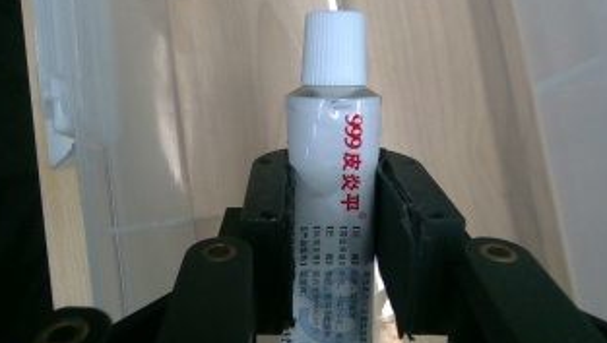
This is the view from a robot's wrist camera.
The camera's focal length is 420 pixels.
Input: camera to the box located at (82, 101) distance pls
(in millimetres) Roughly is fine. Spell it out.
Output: one hundred eighteen millimetres
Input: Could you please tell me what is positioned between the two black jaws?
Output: A white tube with a white cap and red lettering is between the two black jaws.
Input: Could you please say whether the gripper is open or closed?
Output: Closed around an object
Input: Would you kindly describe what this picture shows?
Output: A black gripper is seen from above with a white tube bearing red lettering between its jaws, over a clear plastic container on a light wooden surface.
